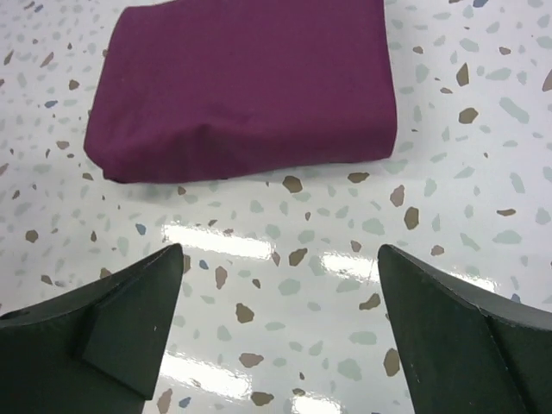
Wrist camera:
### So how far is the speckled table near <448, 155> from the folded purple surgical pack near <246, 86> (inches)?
It comes to 7.5 inches.

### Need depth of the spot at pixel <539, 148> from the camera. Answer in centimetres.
The camera is 28.8 centimetres from the spot at pixel <539, 148>.

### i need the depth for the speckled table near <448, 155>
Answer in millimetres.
Depth: 303 millimetres.

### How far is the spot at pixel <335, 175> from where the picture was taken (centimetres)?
Roughly 32.1 centimetres from the viewpoint.

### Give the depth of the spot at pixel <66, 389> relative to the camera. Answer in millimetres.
Roughly 71 millimetres from the viewpoint.

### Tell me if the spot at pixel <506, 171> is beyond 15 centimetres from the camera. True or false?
True.

